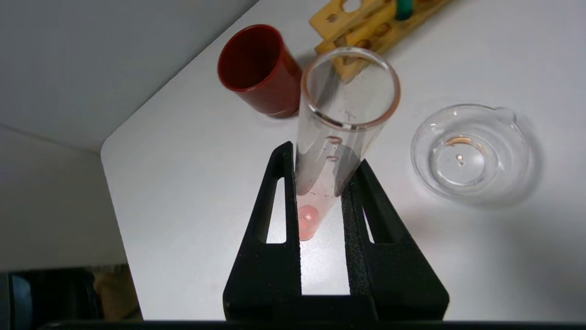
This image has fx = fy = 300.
(1) Can you tell if the surface at (59,134) is closer to the camera than the surface at (65,310)? Yes or no?
Solution: Yes.
(2) From where this photo was taken, how far away is the container at (503,183)?
Solution: ~10.5 inches.
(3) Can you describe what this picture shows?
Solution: A black gripper holds a clear, tube-like glass vessel above a white table with a red cup, a shallow clear dish and a yellow piece with holes in it.
(4) Distance of the surface at (250,69) from the lens?
Solution: ~14.6 inches.
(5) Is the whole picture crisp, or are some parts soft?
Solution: The image is somewhat soft overall, and the area beyond the table is dim and blurry.
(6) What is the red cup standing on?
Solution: The red cup is standing on a white tabletop.
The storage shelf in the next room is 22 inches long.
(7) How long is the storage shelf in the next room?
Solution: 22 inches
